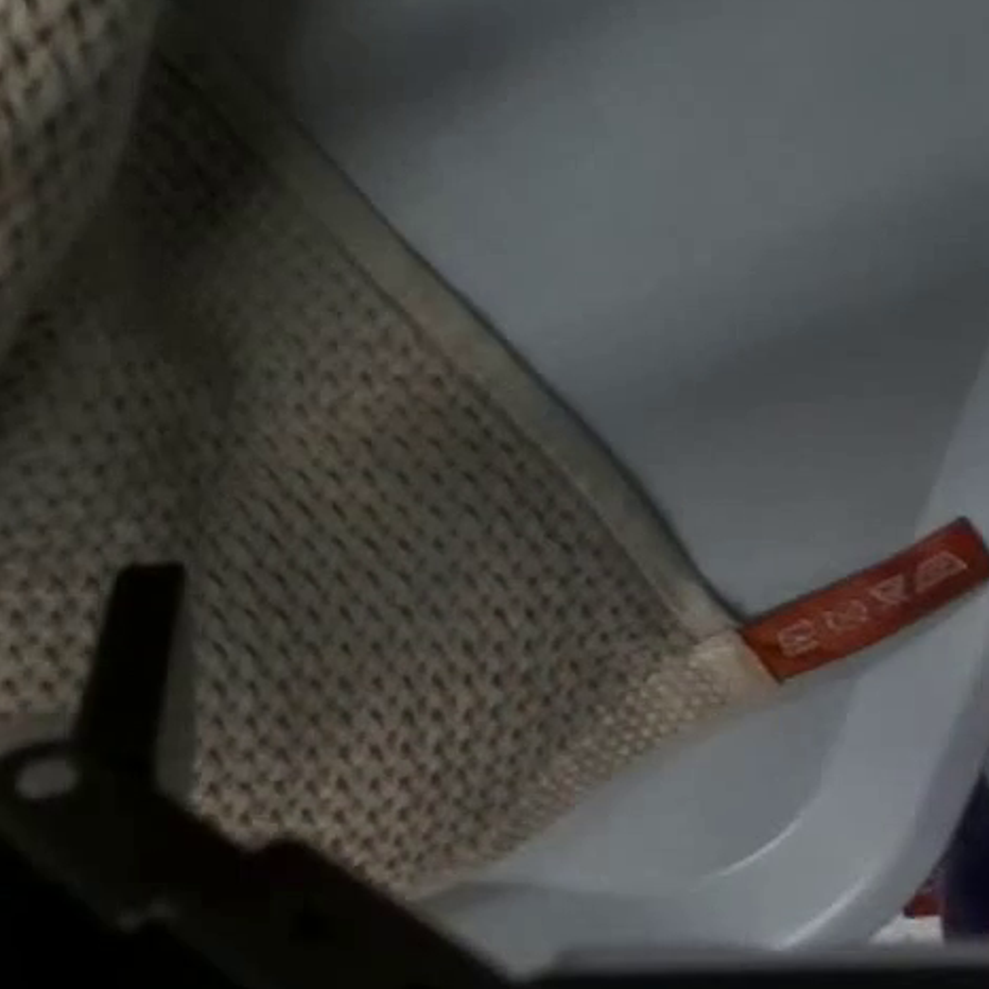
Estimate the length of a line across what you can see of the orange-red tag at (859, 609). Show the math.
Real span ~ 4.4 cm
Opposite edges: (760, 659), (986, 546)
Span in pixels = sqrt((986 - 760)**2 + (659 - 546)**2) = 253 px
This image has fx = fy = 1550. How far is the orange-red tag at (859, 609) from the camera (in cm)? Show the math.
Distance from the camera = focal length * real span / span in pixels = 1550 * 4.4 / 253 = 27.0 cm
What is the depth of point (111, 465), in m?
0.236
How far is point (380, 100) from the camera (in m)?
0.243
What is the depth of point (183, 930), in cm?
9.2
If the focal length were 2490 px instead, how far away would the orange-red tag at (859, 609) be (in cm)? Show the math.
Distance from the camera = focal length * real span / span in pixels = 2490 * 4.4 / 253 = 43.3 cm
